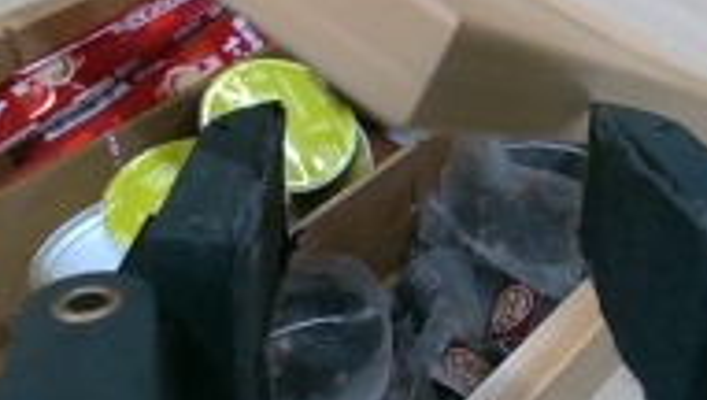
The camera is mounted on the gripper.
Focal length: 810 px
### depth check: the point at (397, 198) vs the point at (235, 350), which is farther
The point at (397, 198) is more distant.

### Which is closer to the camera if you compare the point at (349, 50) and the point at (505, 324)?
The point at (349, 50) is closer to the camera.

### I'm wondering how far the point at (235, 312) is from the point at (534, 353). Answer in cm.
approx 15.0 centimeters

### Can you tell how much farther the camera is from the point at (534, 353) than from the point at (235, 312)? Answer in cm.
I'd say 13.6 centimeters.

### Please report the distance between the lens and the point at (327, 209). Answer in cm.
It's about 23.8 centimeters away.

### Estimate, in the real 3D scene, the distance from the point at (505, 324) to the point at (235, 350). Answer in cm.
Straight line: 17.2 centimeters.

